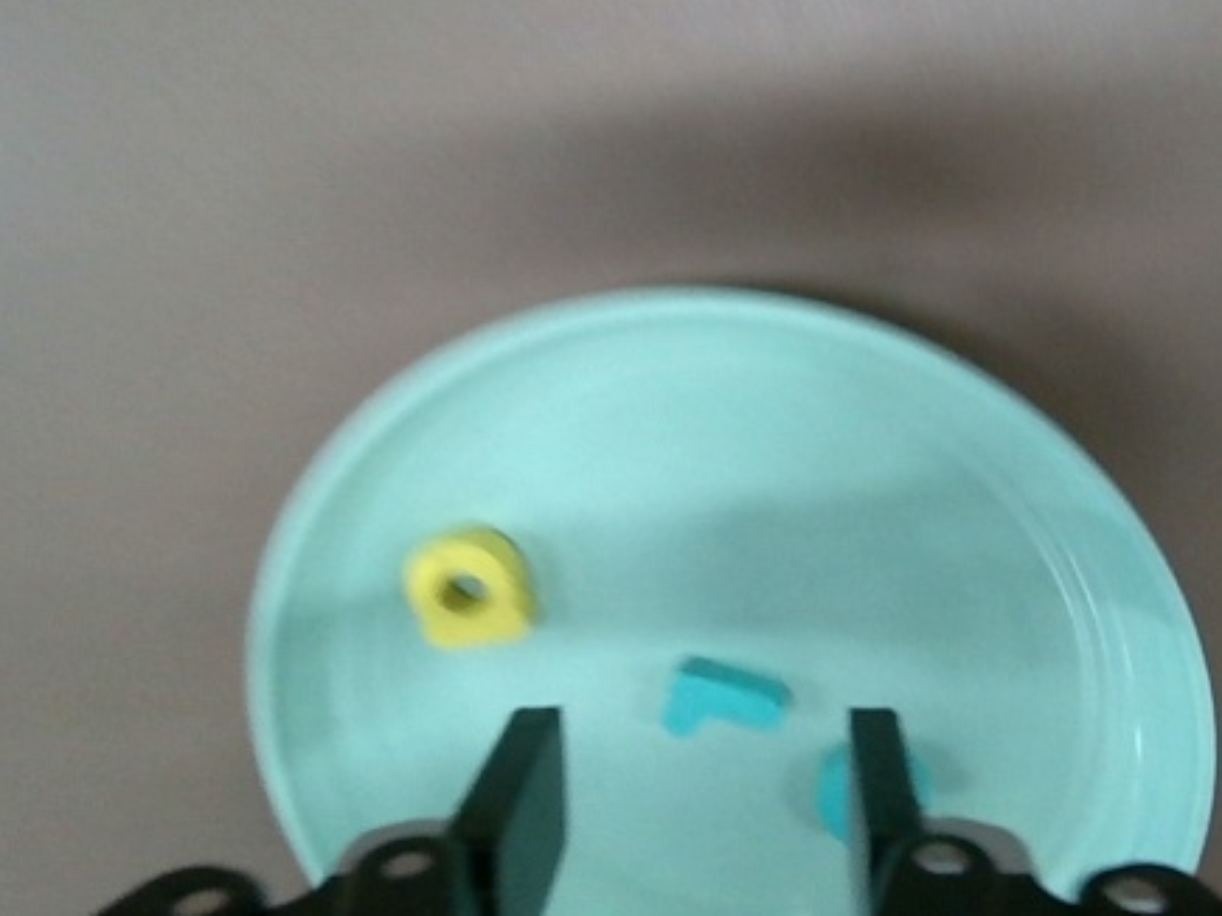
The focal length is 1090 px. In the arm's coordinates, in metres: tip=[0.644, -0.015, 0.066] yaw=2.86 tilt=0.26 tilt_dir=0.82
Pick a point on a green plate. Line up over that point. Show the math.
Green plate: at (771, 484)
Where the gripper would land: (758, 549)
Gap right in the image ≈ 0.003 m
Gap up in the image ≈ 0.015 m
Image right, in the arm's axes = (cos(yaw), sin(yaw)) = (cos(2.86), sin(2.86)) = (-0.961, 0.278)
Image up, in the arm's axes = (-sin(yaw), cos(yaw)) = (-0.278, -0.961)
Move = gap right × image right + gap up × image up = 0.003 × (-0.961, 0.278) + 0.015 × (-0.278, -0.961) = (-0.007, -0.014) m
Target = tip + move = (0.644, -0.015) + (-0.007, -0.014) = (0.637, -0.029) m
Distance to move = √((-0.007)² + (-0.014)²) = 0.016 m
Lined up already (within 0.02 m)? 0.016 < 0.02, so yes
